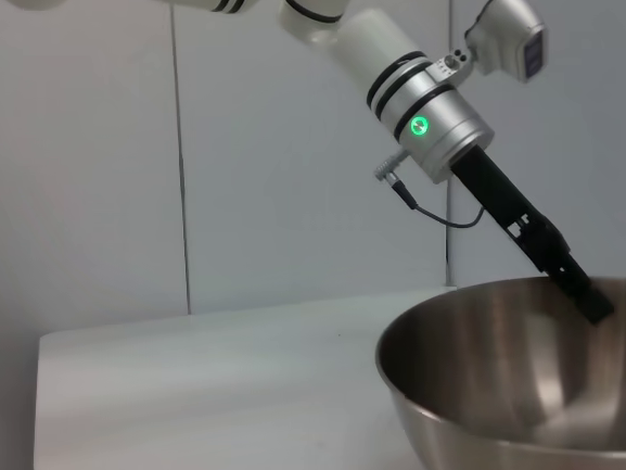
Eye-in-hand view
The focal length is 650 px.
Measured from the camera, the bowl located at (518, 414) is 0.47 metres away.
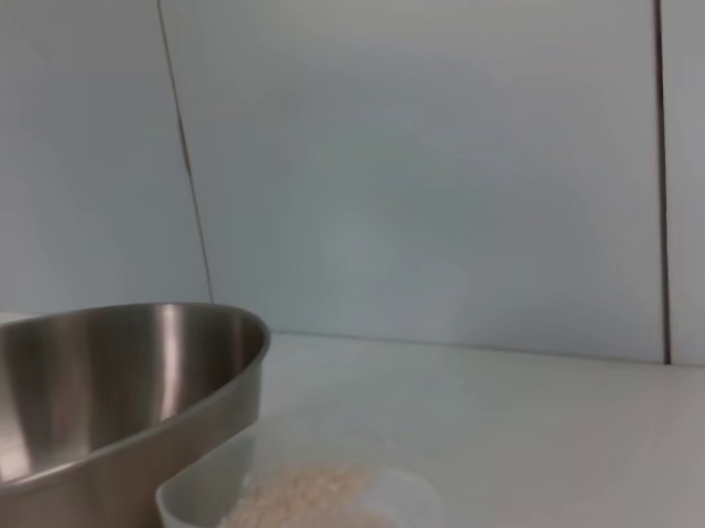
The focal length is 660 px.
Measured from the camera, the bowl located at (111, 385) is 0.39 metres away.
